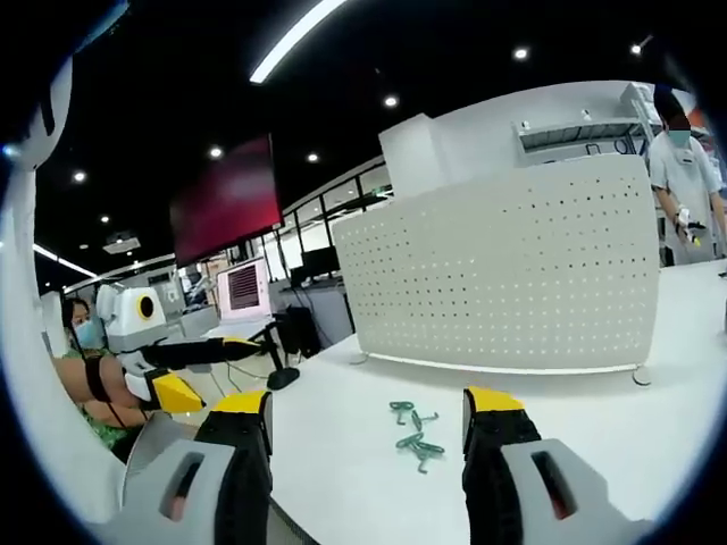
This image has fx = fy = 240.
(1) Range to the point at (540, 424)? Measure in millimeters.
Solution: Estimated at 235mm.
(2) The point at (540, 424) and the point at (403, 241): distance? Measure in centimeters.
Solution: I'd say 42.3cm.
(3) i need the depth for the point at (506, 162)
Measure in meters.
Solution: Approximately 2.127m.
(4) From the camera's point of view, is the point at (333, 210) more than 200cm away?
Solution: yes
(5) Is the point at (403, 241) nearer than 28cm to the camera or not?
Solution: no
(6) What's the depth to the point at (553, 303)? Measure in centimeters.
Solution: It's 31.4cm away.
